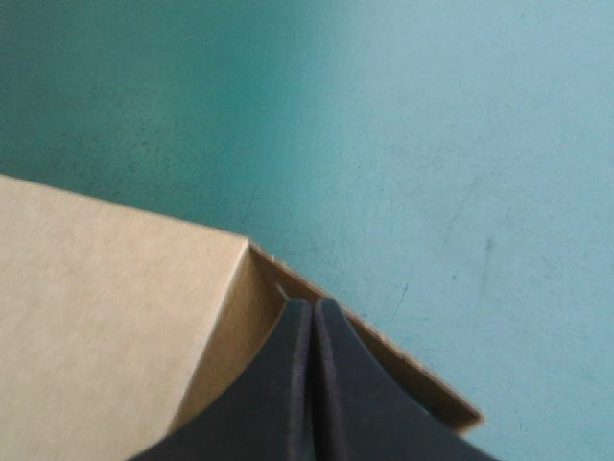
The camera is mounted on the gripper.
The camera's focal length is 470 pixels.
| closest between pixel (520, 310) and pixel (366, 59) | Pixel (520, 310). |
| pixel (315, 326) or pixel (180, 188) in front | Pixel (315, 326). |
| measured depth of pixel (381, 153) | 404 millimeters. |
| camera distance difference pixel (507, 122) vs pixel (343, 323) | 294 millimeters. |
